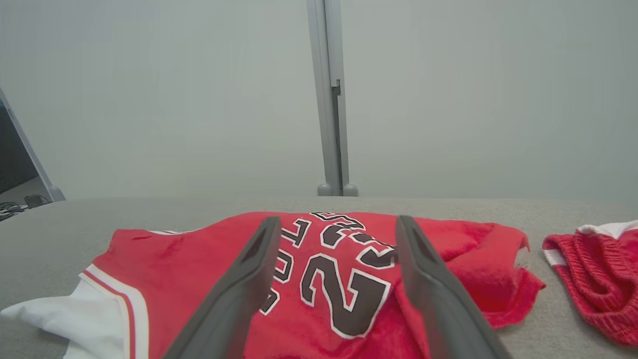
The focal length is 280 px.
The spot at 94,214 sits 47.0 cm from the camera.
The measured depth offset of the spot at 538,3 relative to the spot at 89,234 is 12.4 cm.
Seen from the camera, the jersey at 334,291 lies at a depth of 19.6 cm.
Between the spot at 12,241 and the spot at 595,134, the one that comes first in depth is the spot at 12,241.
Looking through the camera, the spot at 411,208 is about 38.1 cm away.
